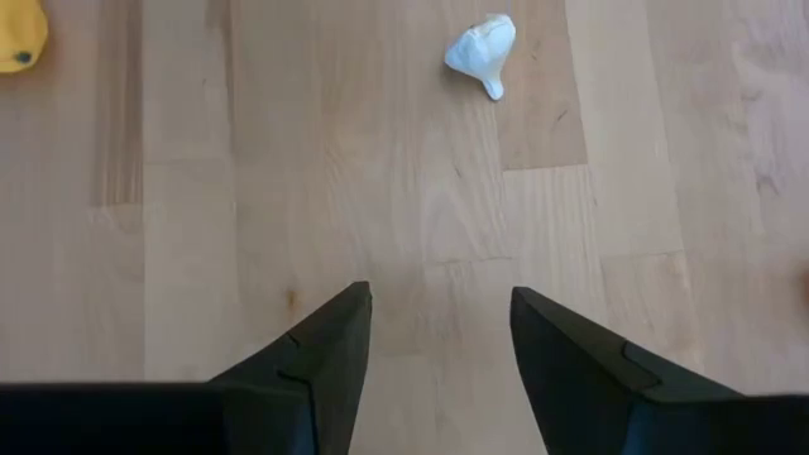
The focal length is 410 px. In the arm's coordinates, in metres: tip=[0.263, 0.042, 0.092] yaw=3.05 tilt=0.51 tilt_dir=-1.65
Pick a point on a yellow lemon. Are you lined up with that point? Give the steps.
Yellow lemon: pixel (23, 20)
Going straight down, the gripper lands at: (429, 296)
Gap right in the picture ≈ -0.195 m
Gap up in the picture ≈ 0.129 m
Picture right, in the arm's axes = (cos(yaw), sin(yaw)) = (cos(3.05), sin(3.05)) = (-0.996, 0.091)
Picture up, in the arm's axes = (-sin(yaw), cos(yaw)) = (-0.091, -0.996)
Move = gap right × picture right + gap up × picture up = -0.195 × (-0.996, 0.091) + 0.129 × (-0.091, -0.996) = (0.182, -0.146) m
New position = tip + move = (0.263, 0.042) + (0.182, -0.146) = (0.445, -0.104) m
Length of the move = √(0.182² + (-0.146)²) = 0.233 m
Lined up (within 0.02 m)? 0.233 ≥ 0.02, so no
